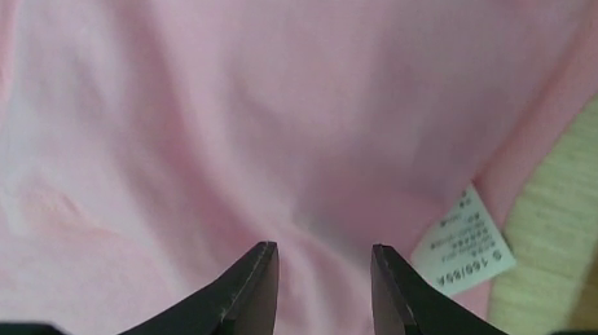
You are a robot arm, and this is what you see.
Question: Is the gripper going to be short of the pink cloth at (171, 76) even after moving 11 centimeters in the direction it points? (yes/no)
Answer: No.

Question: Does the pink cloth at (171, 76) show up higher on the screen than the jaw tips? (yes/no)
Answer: Yes.

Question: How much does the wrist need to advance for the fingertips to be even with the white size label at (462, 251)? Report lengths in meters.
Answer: 0.014 meters.

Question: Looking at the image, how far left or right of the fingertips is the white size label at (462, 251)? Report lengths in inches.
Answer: 1.9 inches right.

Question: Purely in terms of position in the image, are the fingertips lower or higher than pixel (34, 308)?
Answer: Higher.

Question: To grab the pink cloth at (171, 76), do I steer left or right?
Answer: Left.

